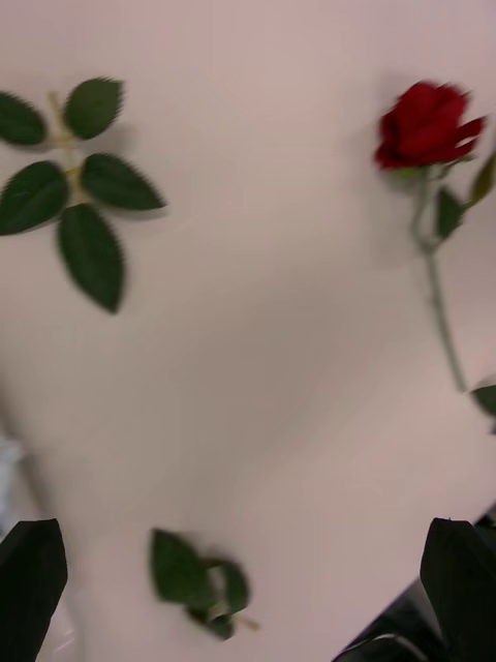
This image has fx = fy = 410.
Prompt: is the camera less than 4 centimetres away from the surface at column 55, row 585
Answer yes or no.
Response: No

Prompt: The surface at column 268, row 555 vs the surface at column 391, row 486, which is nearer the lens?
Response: The surface at column 268, row 555

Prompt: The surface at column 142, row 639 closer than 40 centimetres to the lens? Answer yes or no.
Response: Yes

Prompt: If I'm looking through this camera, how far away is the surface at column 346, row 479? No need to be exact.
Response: Around 39 centimetres

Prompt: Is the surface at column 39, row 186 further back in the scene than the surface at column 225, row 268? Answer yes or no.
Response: No

